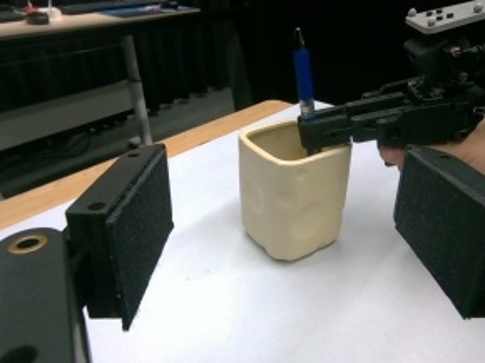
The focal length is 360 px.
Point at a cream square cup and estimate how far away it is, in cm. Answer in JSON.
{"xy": [291, 181], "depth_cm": 28.7}
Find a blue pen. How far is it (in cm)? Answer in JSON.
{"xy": [301, 59], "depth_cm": 28.0}
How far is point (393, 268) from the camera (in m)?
0.333
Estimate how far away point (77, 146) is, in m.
2.037
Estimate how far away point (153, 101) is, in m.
2.342
